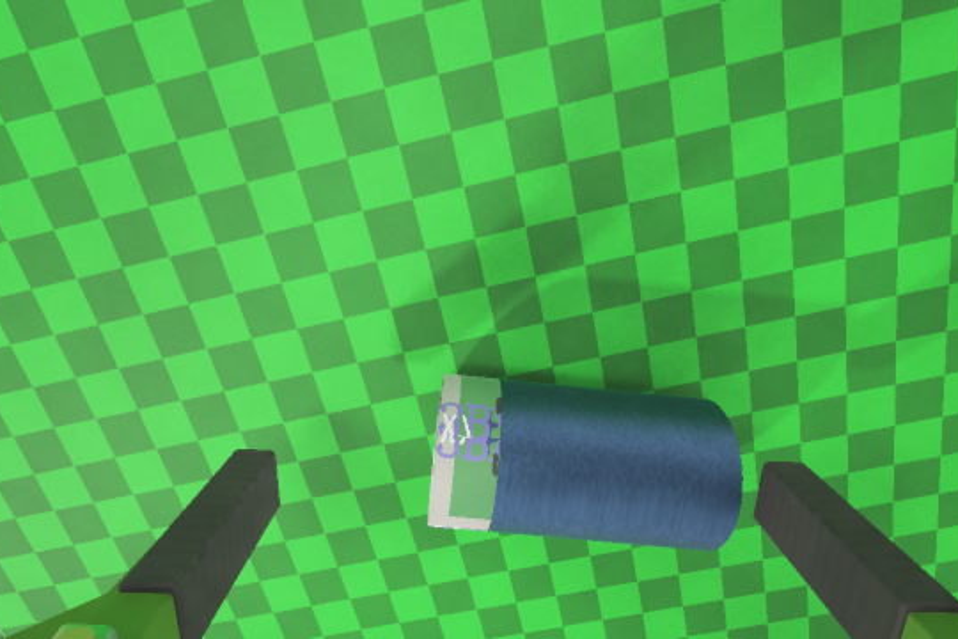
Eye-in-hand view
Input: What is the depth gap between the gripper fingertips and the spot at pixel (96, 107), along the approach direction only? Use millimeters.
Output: 24 millimeters
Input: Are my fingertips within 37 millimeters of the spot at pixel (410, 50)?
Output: nope
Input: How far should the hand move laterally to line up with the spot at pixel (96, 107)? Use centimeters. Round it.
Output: left: 9 centimeters
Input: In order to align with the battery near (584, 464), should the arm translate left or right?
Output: right
